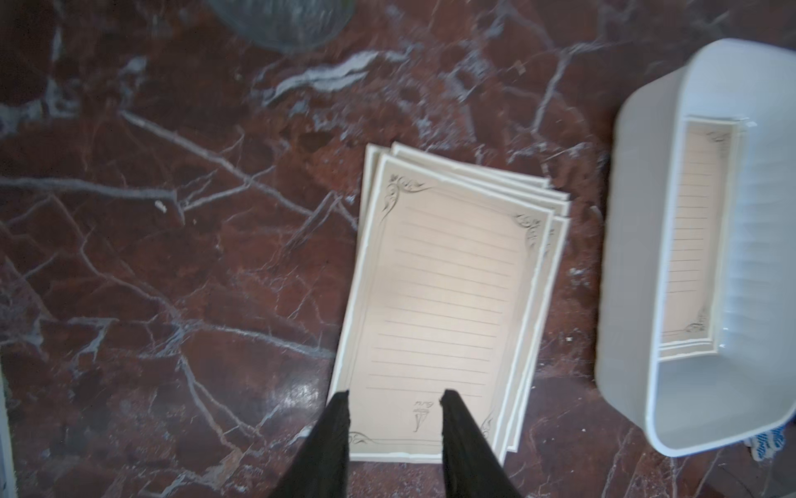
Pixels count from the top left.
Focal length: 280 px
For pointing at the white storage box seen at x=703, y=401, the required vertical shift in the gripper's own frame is down.
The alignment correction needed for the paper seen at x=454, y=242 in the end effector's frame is 5.5 centimetres right and 2.6 centimetres down.
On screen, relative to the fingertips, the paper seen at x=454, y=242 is higher.
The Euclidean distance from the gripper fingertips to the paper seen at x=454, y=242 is 18.4 centimetres.
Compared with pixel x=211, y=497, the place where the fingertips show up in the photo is higher.
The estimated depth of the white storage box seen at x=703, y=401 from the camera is 32.4 centimetres.
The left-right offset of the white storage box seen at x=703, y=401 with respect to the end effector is 35.9 centimetres right.
